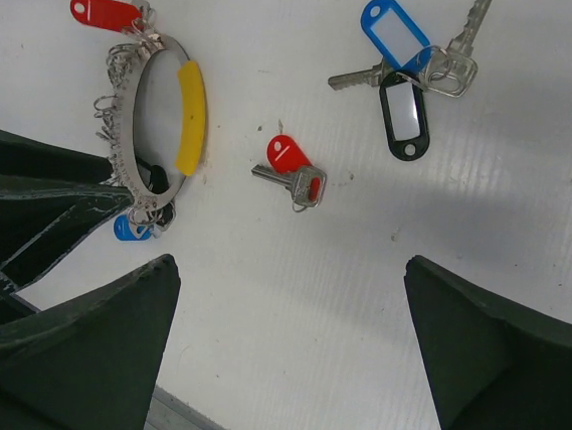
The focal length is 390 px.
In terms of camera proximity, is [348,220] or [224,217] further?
[224,217]

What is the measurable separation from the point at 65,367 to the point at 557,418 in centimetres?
9.0

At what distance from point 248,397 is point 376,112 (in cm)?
22.0

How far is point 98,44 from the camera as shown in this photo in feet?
1.11

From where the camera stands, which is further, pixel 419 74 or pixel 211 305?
pixel 211 305

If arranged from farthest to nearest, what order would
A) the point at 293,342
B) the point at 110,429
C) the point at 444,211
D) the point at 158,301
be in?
the point at 293,342 → the point at 444,211 → the point at 158,301 → the point at 110,429

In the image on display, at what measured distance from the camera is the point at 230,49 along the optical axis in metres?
0.27

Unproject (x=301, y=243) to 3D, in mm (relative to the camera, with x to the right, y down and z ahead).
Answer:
(10, 18, 253)

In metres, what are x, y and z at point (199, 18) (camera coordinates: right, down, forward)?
(-0.061, -0.139, 0.278)

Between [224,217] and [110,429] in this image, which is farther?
[224,217]

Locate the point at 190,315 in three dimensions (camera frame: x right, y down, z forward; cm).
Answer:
(-7.6, 8.0, 31.2)

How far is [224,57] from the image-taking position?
27.0cm

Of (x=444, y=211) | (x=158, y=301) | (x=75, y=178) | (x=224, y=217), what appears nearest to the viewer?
(x=158, y=301)

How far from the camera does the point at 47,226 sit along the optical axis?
0.710ft

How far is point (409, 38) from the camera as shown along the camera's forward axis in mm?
204

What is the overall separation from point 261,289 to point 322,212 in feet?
0.24

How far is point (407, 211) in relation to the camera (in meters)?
0.22

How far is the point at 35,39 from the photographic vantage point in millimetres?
385

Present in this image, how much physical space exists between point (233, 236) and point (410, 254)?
0.12m

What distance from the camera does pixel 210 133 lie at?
0.929ft

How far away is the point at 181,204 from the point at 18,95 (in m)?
0.25

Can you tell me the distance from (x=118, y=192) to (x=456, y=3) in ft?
0.71

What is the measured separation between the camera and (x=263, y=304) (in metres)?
0.27
